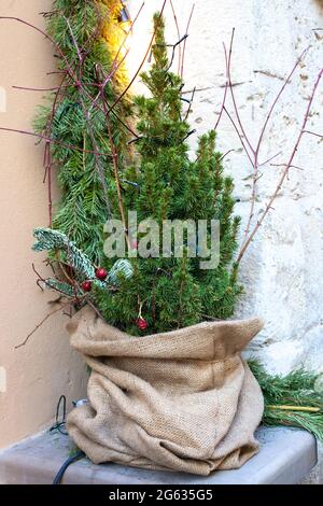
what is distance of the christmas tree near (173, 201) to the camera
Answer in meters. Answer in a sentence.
From the lens, the christmas tree near (173, 201) is about 1.49 m away.
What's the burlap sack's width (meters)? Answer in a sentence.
The burlap sack is approximately 0.28 m in width.
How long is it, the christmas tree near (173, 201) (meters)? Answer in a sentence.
The overall length of the christmas tree near (173, 201) works out to 0.52 m.
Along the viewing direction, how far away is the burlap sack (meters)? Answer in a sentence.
The burlap sack lies at roughly 1.44 m from the camera.
